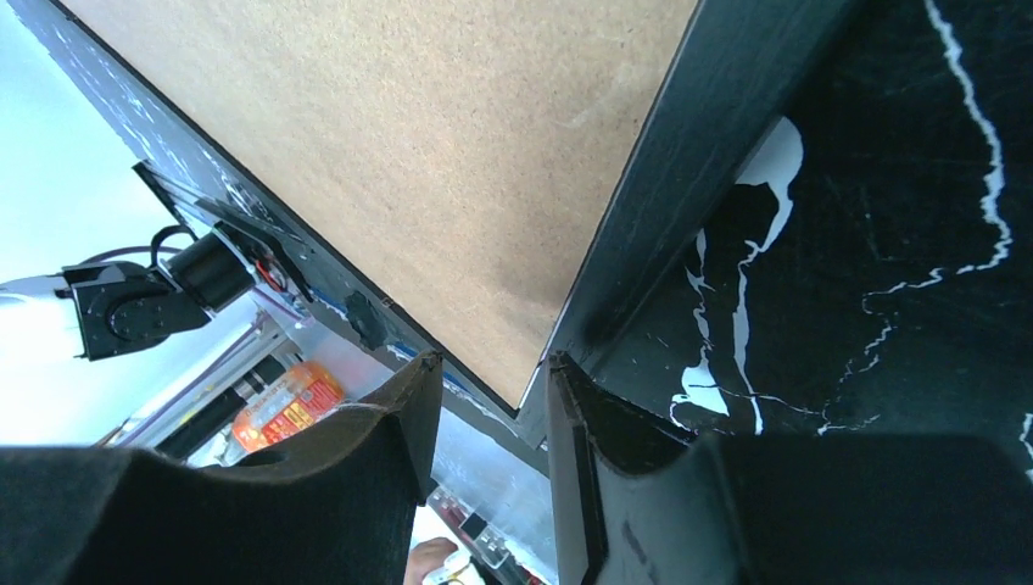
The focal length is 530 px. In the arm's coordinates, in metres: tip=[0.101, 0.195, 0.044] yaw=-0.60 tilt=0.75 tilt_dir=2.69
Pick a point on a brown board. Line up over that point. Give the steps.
Brown board: pixel (431, 121)
Spot straight below the gripper: (546, 306)
Error right in the image ≈ -0.041 m
Error up in the image ≈ 0.047 m
Image right, in the arm's axes = (cos(yaw), sin(yaw)) = (cos(-0.60), sin(-0.60)) = (0.825, -0.565)
Image up, in the arm's axes = (-sin(yaw), cos(yaw)) = (0.565, 0.825)
Move = error right × image right + error up × image up = -0.041 × (0.825, -0.565) + 0.047 × (0.565, 0.825) = (-0.007, 0.062) m
Goal = tip + move = (0.101, 0.195) + (-0.007, 0.062) = (0.094, 0.257) m
Length of the move = √((-0.007)² + 0.062²) = 0.062 m
Lined up to begin with (within 0.02 m)? 0.062 ≥ 0.02, so no
